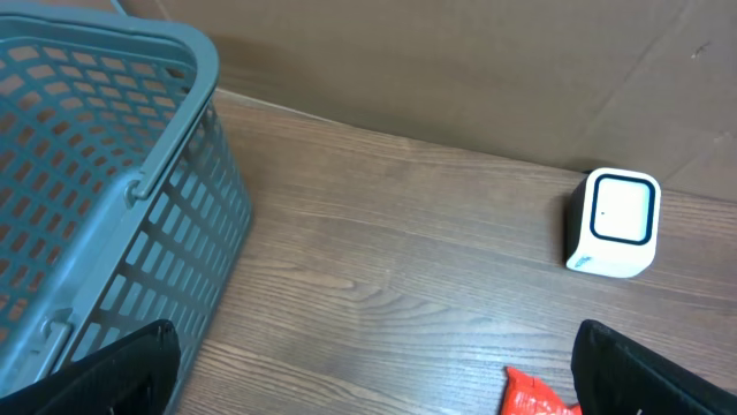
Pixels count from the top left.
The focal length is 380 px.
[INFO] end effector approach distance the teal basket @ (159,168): 19.5 centimeters.
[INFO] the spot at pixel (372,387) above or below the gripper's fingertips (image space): Below.
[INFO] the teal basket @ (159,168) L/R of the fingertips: Left.
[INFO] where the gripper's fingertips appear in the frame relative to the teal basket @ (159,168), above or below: Below.
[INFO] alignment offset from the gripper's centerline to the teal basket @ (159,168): Left: 16.0 centimeters, down: 2.5 centimeters.
